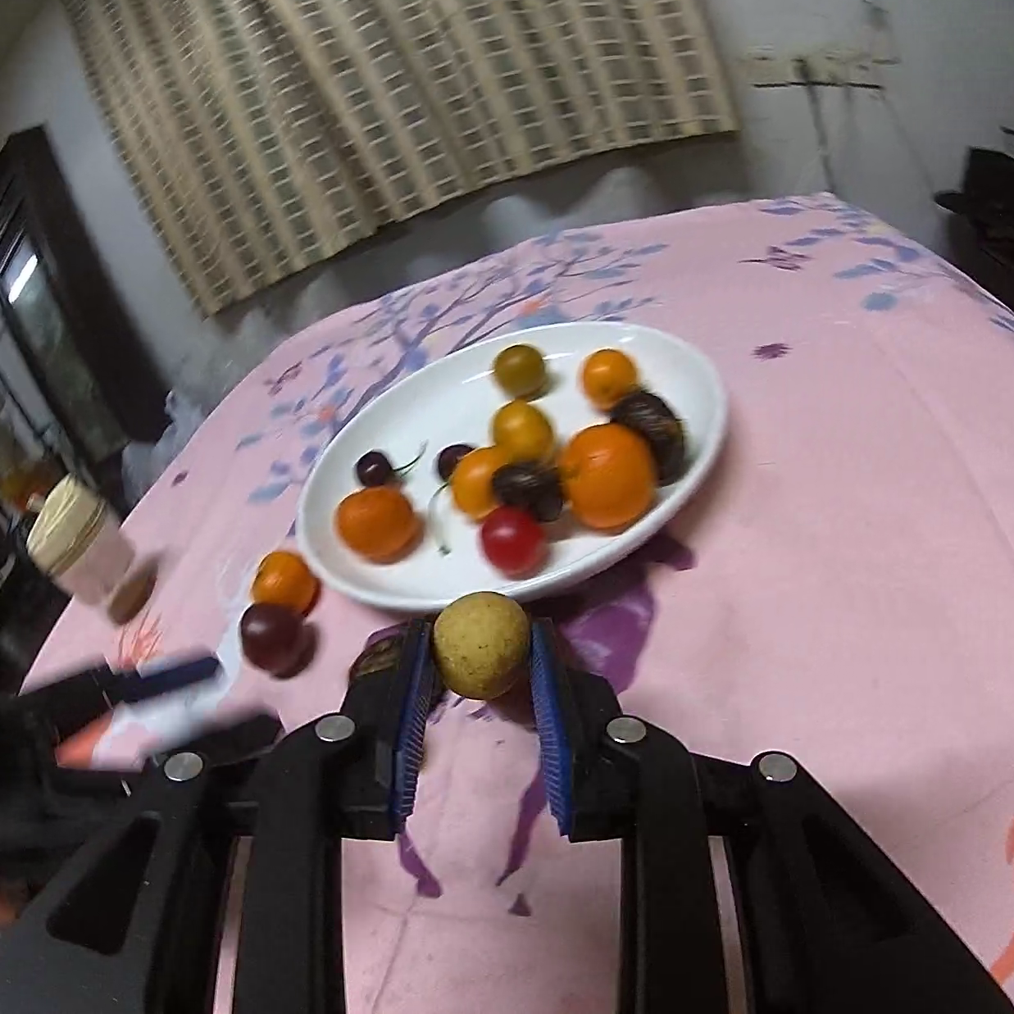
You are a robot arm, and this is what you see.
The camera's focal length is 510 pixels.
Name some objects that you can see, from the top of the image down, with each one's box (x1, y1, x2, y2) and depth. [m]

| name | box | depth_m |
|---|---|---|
| white oval plate | [297, 321, 728, 612] | 0.376 |
| orange fruit | [580, 348, 639, 411] | 0.281 |
| orange fruit | [491, 399, 555, 462] | 0.266 |
| orange fruit | [558, 423, 657, 531] | 0.206 |
| orange fruit | [449, 447, 512, 521] | 0.252 |
| white plastic jar | [27, 475, 135, 607] | 0.310 |
| orange fruit | [335, 485, 421, 562] | 0.255 |
| red cherry tomato | [480, 507, 548, 578] | 0.216 |
| orange fruit | [250, 550, 320, 616] | 0.269 |

